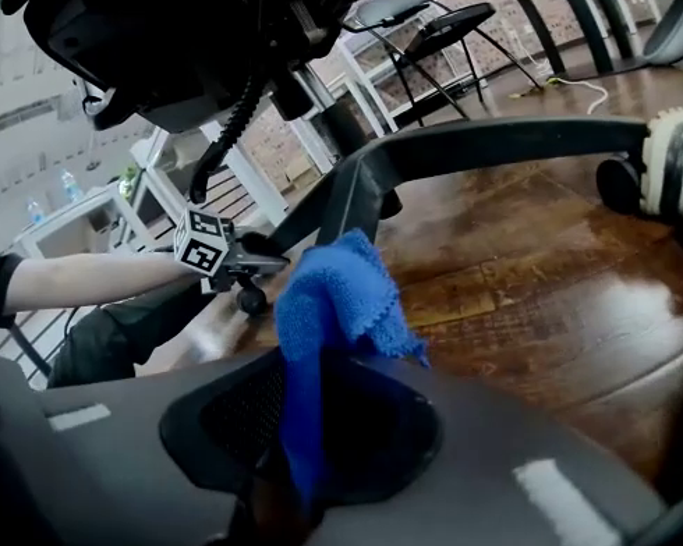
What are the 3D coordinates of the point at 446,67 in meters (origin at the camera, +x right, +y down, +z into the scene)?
(1.296, -2.190, 1.616)

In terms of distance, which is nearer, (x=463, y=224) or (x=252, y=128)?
(x=463, y=224)

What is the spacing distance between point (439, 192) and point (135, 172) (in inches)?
64.28

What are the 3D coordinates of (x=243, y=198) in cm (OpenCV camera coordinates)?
(-156.7, -119.0, 299.2)

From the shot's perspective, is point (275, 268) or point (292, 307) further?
point (275, 268)

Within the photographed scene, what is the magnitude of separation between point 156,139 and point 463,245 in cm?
121.1

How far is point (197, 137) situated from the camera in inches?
32.67

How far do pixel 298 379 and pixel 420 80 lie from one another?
2.93 metres

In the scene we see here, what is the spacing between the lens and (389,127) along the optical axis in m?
2.05

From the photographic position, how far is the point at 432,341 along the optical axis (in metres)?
0.20

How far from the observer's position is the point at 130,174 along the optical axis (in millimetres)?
860

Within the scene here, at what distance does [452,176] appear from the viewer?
0.44 meters

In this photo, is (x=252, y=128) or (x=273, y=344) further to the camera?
(x=252, y=128)

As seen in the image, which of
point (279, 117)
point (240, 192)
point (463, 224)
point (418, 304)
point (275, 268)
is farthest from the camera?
point (240, 192)

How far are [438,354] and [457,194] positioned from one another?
31.8 cm

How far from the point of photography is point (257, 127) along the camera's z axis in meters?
2.50

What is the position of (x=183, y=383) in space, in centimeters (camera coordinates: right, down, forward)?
(-4.9, 3.8, 5.4)

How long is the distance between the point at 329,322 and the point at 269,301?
1.262ft

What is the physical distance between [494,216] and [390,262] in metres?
0.17

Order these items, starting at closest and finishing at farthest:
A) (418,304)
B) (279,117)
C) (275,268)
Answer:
(418,304) < (275,268) < (279,117)

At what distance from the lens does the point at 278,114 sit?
92.78 inches

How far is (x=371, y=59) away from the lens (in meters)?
1.73

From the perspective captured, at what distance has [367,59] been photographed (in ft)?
5.68
